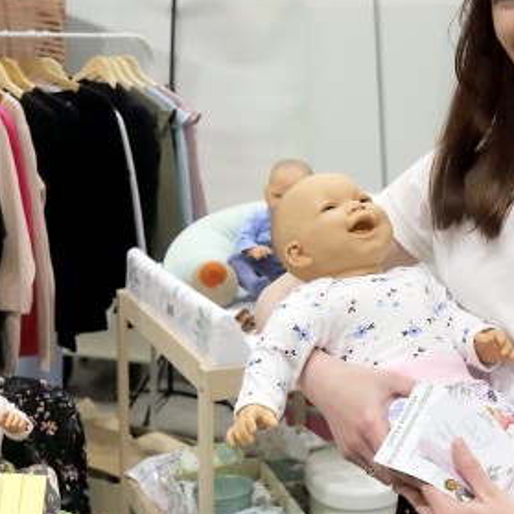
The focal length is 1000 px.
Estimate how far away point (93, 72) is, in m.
3.725
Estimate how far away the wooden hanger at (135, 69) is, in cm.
378.7
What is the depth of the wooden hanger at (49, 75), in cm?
369.3
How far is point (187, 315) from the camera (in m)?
2.338
